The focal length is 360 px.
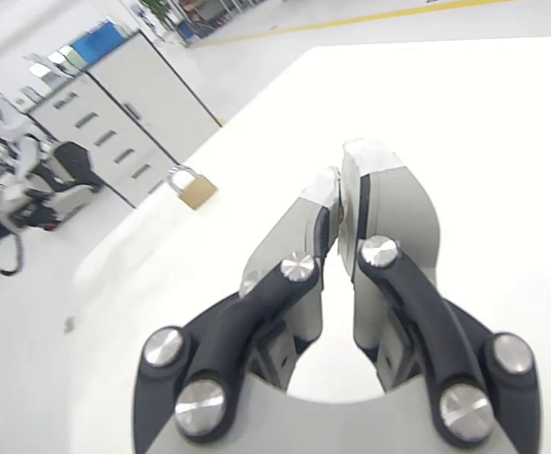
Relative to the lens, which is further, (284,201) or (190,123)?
(190,123)

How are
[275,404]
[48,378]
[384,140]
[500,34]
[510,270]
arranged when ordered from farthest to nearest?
[48,378] → [500,34] → [384,140] → [510,270] → [275,404]

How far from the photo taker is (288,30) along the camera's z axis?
12.435 feet

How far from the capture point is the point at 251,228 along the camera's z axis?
421 millimetres

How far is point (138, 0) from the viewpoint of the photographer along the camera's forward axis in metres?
5.46

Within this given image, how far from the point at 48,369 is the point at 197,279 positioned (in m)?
2.13

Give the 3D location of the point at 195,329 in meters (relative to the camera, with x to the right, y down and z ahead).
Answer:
(-0.018, 0.022, 0.086)

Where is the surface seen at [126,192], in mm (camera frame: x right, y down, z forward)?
(-974, -236, 2453)

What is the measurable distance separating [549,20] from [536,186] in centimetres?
181.7

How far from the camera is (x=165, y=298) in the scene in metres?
0.44

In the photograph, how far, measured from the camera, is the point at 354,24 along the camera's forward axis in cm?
279.8

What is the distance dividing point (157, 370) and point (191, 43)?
265.10 inches

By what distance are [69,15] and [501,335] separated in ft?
23.57

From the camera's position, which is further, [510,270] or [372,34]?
[372,34]

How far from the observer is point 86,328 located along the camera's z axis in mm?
506

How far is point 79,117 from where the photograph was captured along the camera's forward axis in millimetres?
2149

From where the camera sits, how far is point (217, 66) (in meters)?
4.36
